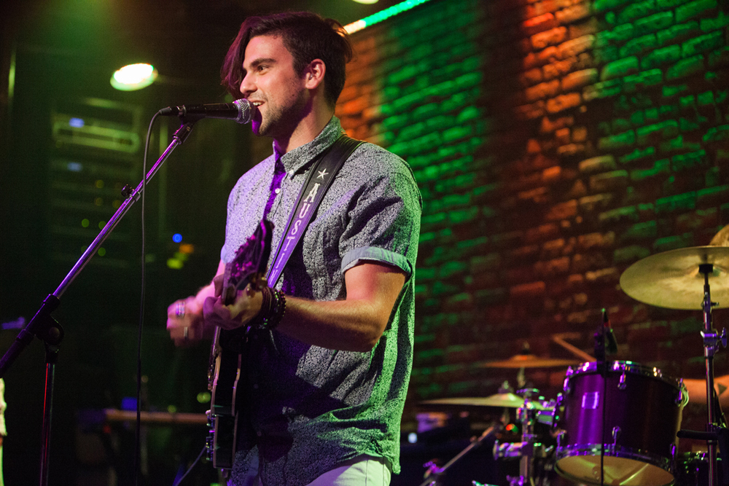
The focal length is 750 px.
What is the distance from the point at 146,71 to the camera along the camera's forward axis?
443 centimetres

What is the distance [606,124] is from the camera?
4188 millimetres

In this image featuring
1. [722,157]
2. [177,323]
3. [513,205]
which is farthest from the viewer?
[513,205]

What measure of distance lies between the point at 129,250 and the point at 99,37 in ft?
5.40

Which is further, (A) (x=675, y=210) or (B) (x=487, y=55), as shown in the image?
(B) (x=487, y=55)

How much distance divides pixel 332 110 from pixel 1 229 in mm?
4000

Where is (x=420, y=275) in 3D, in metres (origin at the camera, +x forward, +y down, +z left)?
(4.90, 0.22, -0.37)

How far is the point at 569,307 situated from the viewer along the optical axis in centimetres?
421

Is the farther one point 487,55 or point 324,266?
point 487,55

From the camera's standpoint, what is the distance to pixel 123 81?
5125 millimetres

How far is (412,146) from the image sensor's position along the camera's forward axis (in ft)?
16.6

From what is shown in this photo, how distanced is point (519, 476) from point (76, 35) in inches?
175

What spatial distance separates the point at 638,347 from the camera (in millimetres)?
3939

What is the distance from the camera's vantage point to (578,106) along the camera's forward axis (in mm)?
4305

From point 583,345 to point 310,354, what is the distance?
9.00ft

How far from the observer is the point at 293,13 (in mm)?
2264

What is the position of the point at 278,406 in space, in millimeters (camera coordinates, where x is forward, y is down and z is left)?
(1739, 382, 200)

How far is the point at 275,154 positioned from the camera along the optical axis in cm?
217

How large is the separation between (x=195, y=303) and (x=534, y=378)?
2947 mm

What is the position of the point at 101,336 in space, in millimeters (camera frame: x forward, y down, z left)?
(5492, 692, 1935)

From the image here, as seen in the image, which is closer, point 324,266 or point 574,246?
point 324,266

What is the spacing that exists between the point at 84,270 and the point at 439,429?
301 centimetres

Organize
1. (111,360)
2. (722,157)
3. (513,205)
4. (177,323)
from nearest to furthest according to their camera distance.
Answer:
(177,323) → (722,157) → (513,205) → (111,360)
